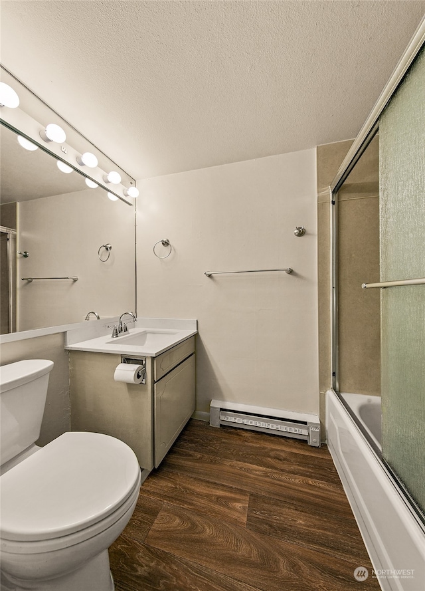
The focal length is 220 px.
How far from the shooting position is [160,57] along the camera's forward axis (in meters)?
1.01

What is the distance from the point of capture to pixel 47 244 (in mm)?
1271

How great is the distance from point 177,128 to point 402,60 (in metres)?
1.15

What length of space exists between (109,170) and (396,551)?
2566mm

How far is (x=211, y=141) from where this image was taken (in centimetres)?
158

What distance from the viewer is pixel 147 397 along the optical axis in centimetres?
126

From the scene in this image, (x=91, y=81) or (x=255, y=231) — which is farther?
(x=255, y=231)

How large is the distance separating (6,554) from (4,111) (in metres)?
1.68

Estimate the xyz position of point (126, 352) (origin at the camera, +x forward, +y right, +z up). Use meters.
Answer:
(1.28, -0.49, -0.32)

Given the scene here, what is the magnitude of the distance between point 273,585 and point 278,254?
65.6 inches

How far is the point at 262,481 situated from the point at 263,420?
444mm

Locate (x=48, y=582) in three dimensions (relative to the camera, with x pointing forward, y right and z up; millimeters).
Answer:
(712, -520, -911)

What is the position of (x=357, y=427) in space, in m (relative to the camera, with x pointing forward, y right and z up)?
(1.17, 0.76, -0.69)

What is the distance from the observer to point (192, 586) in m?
0.81

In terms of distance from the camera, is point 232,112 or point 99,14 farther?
point 232,112

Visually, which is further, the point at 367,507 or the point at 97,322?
the point at 97,322

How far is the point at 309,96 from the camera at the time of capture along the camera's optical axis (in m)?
1.22

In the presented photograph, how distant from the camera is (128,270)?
1.99 meters

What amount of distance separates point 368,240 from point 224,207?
1.08 meters

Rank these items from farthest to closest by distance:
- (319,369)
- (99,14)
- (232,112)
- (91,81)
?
(319,369), (232,112), (91,81), (99,14)

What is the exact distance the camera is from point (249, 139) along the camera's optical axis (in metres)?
1.56

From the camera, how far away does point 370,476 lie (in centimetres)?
93

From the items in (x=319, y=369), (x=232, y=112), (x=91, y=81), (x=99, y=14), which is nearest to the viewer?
(x=99, y=14)
